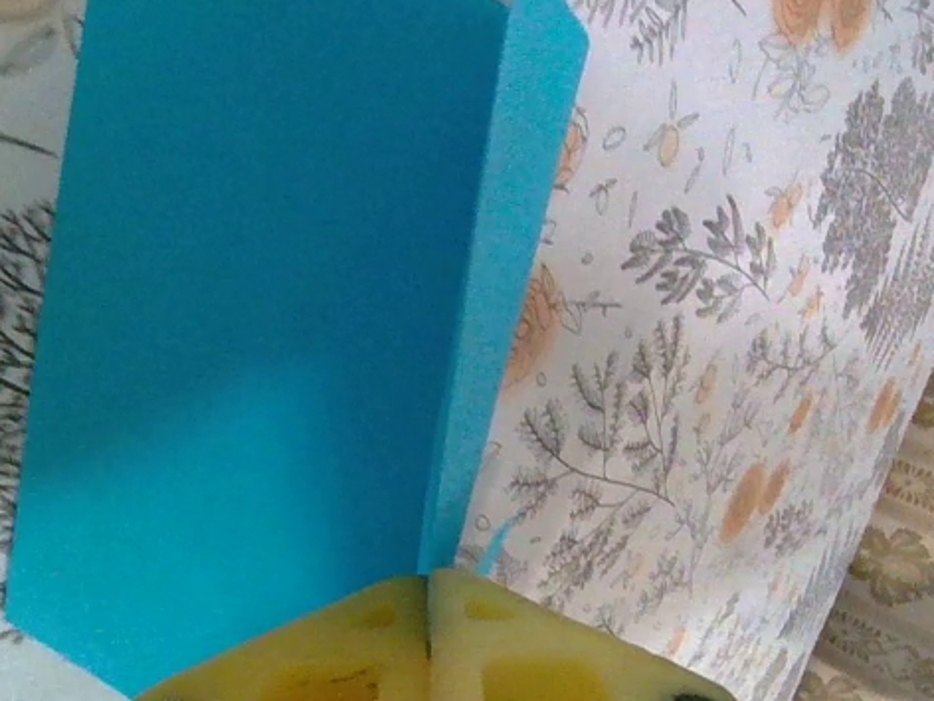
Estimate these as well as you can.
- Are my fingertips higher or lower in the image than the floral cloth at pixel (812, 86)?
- Lower.
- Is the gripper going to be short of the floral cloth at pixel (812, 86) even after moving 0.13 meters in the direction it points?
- Yes.
